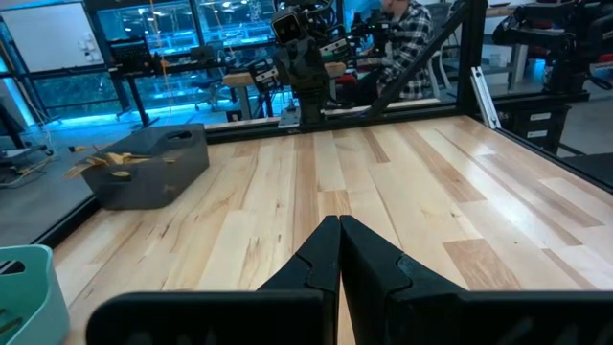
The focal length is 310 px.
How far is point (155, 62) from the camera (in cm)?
351.4
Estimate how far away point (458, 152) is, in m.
0.539
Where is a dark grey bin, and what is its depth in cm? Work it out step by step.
Pixel: (146, 191)
Opposite edges: (84, 177), (208, 160)
Size in pixels = √((208 - 84)² + (177 - 160)²) = 125 px
Physical size ≈ 20.1 cm
Depth = focal length · physical size / size in pixels = 310 · 20.1 / 125 = 49.8 cm
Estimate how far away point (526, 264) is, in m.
0.293
